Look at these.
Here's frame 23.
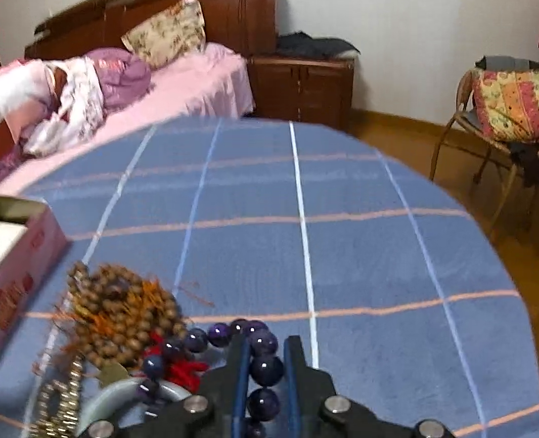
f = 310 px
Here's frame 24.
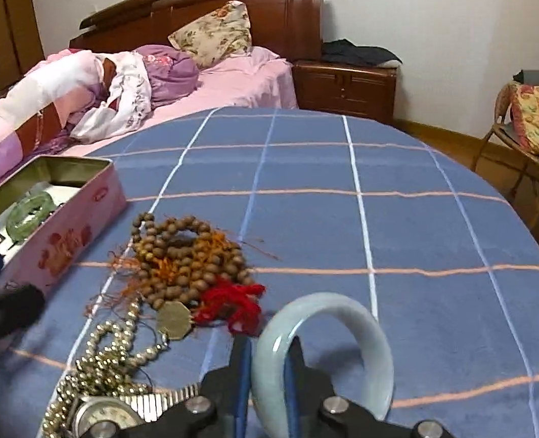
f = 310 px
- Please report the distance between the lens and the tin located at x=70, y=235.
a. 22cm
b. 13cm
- a. 22cm
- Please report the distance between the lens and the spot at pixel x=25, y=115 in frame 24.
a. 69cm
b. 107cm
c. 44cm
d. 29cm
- a. 69cm
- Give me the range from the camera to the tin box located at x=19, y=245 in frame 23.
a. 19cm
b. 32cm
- a. 19cm
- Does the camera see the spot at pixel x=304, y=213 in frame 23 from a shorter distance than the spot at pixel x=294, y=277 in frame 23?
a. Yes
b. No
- b. No
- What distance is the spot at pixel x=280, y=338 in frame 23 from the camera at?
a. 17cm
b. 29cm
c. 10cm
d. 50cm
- a. 17cm
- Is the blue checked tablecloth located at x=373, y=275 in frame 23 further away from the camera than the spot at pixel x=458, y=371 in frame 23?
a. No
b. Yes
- b. Yes
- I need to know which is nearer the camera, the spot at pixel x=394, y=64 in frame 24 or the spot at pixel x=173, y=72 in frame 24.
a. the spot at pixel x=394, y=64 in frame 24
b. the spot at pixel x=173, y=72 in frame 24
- b. the spot at pixel x=173, y=72 in frame 24
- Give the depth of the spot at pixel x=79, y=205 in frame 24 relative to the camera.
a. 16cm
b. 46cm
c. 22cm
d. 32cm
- c. 22cm
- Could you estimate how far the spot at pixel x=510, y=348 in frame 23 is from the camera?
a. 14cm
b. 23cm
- a. 14cm
